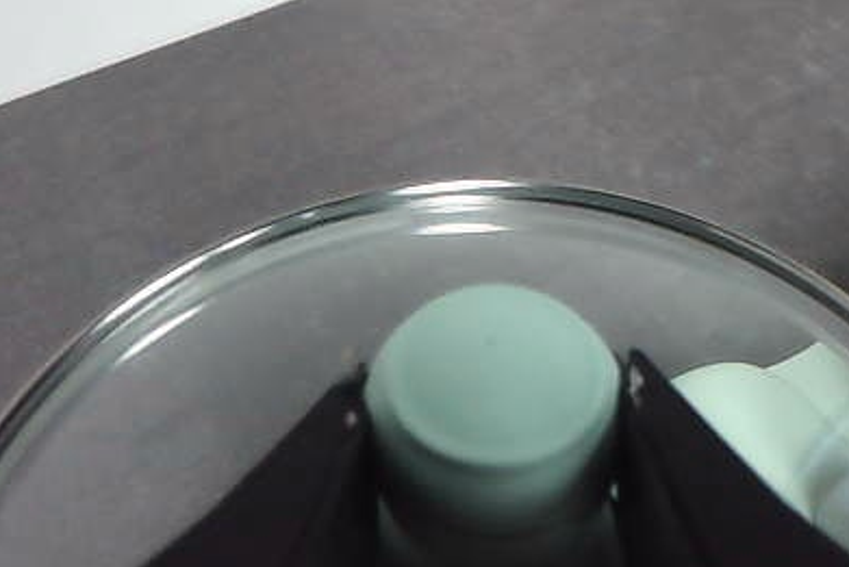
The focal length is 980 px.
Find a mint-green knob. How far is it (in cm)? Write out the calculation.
Location: (491, 392)
Opposite edges: (473, 531), (506, 285)
Size in pixels = √((506 − 473)² + (531 − 285)²) = 248 px
Actual size ≈ 2.8 cm
Distance = focal length × actual size ÷ size in pixels = 980 × 2.8 ÷ 248 = 11.1 cm
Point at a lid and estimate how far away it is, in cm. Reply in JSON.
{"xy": [179, 392], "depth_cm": 16.3}
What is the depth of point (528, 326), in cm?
11.5
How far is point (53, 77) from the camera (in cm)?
57.3
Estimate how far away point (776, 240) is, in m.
0.473
